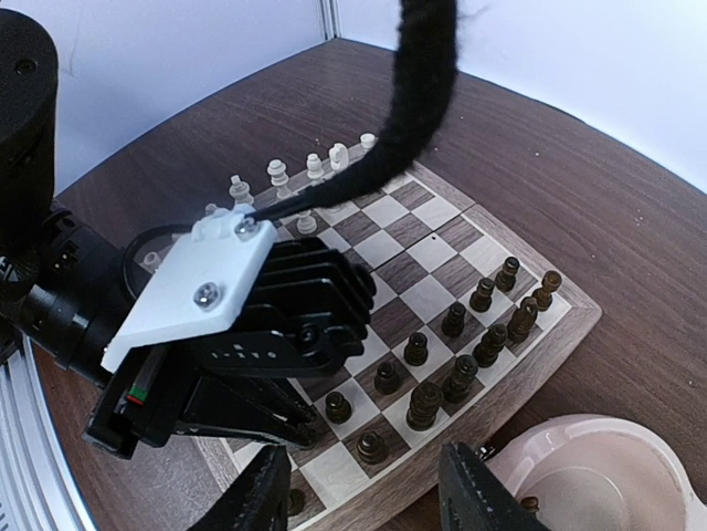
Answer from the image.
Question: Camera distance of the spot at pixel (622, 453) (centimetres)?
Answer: 17.2 cm

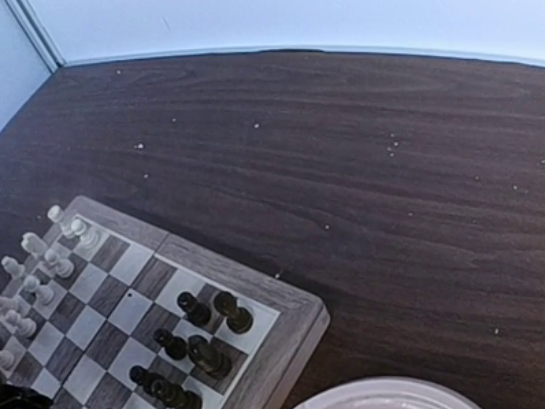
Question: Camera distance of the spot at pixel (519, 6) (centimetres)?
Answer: 39.4 cm

